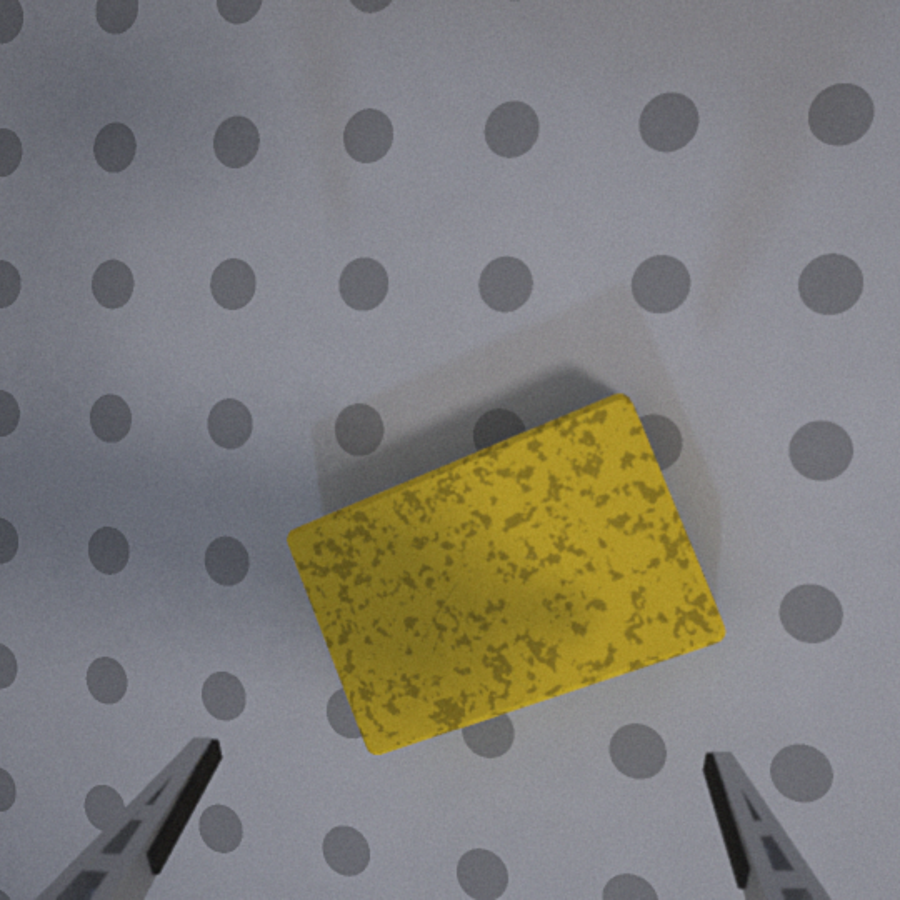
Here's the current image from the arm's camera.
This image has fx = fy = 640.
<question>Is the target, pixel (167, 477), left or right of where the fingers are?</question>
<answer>left</answer>
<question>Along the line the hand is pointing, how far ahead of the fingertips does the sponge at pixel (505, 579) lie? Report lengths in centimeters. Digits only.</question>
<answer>5.9</answer>
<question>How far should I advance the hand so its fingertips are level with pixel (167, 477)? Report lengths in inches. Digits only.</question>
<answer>4.5</answer>
